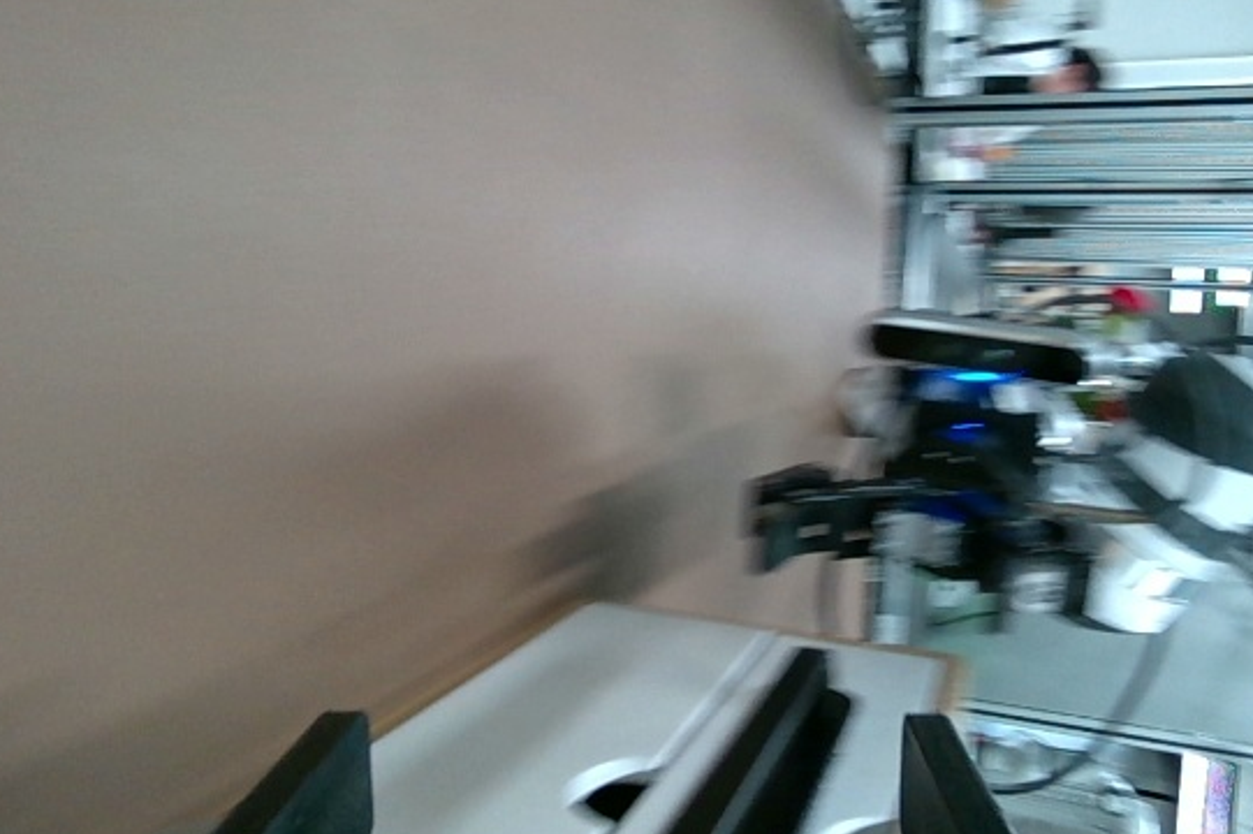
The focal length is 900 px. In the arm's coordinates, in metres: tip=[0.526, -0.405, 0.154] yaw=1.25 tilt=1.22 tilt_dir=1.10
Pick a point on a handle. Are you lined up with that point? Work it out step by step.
Handle: at (744, 802)
Spot straight below the gripper: (42, 608)
Gap right in the image ≈ 0.088 m
Gap up in the image ≈ -0.081 m
Image right, in the arm's axes = (cos(yaw), sin(yaw)) = (cos(1.25), sin(1.25)) = (0.315, 0.949)
Image up, in the arm's axes = (-sin(yaw), cos(yaw)) = (-0.949, 0.315)
Move = gap right × image right + gap up × image up = 0.088 × (0.315, 0.949) + (-0.081) × (-0.949, 0.315) = (0.105, 0.058) m
New position = tip + move = (0.526, -0.405) + (0.105, 0.058) = (0.631, -0.347) m
Length of the move = √(0.105² + 0.058²) = 0.120 m
Lined up (within 0.02 m)? 0.120 ≥ 0.02, so no
